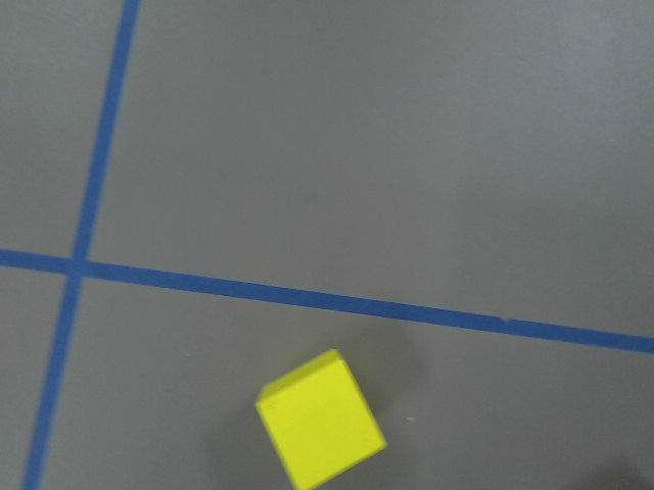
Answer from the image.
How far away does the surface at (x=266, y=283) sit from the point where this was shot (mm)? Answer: approx. 295 mm
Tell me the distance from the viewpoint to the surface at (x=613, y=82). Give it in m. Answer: approx. 0.32 m
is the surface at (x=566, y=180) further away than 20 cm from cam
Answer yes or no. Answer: yes
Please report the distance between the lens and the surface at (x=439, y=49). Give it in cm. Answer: approx. 31 cm
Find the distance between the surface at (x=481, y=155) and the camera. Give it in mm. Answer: approx. 311 mm
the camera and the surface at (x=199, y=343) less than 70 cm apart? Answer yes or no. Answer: yes
